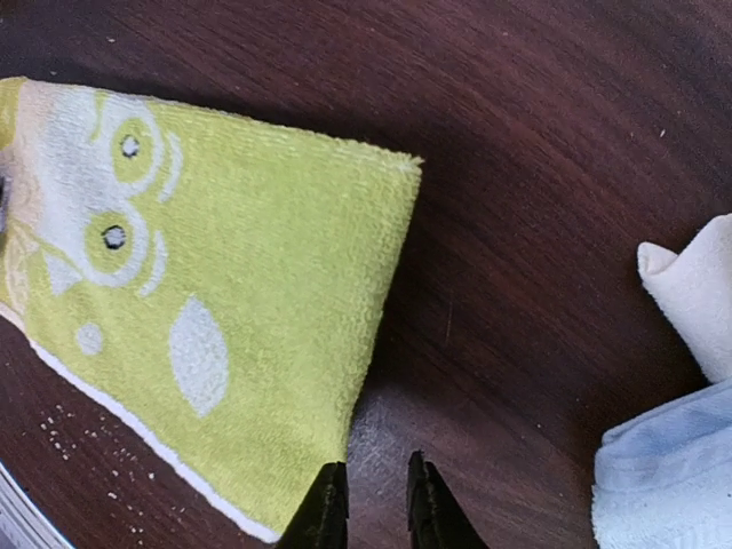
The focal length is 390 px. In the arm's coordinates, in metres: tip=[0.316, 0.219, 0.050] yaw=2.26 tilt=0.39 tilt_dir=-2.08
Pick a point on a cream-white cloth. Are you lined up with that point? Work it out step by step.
Cream-white cloth: at (690, 283)
Spot straight below the gripper: (393, 422)
Gap right in the picture ≈ 0.101 m
Gap up in the picture ≈ 0.049 m
Picture right, in the arm's axes = (cos(yaw), sin(yaw)) = (cos(2.26), sin(2.26)) = (-0.636, 0.772)
Picture up, in the arm's axes = (-sin(yaw), cos(yaw)) = (-0.772, -0.636)
Move = gap right × picture right + gap up × picture up = 0.101 × (-0.636, 0.772) + 0.049 × (-0.772, -0.636) = (-0.102, 0.047) m
Goal = tip + move = (0.316, 0.219) + (-0.102, 0.047) = (0.214, 0.266) m
Distance to move = √((-0.102)² + 0.047²) = 0.112 m
Lined up (within 0.02 m)? 0.112 ≥ 0.02, so no
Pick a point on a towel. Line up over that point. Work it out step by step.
Towel: at (199, 256)
Spot straight below the gripper: (393, 422)
Gap right in the picture ≈ -0.063 m
Gap up in the picture ≈ 0.059 m
Picture right, in the arm's axes = (cos(yaw), sin(yaw)) = (cos(2.26), sin(2.26)) = (-0.636, 0.772)
Picture up, in the arm's axes = (-sin(yaw), cos(yaw)) = (-0.772, -0.636)
Move = gap right × picture right + gap up × picture up = -0.063 × (-0.636, 0.772) + 0.059 × (-0.772, -0.636) = (-0.005, -0.086) m
Goal = tip + move = (0.316, 0.219) + (-0.005, -0.086) = (0.311, 0.133) m
Distance to move = √((-0.005)² + (-0.086)²) = 0.086 m
Lined up already (within 0.02 m)? 0.086 ≥ 0.02, so no
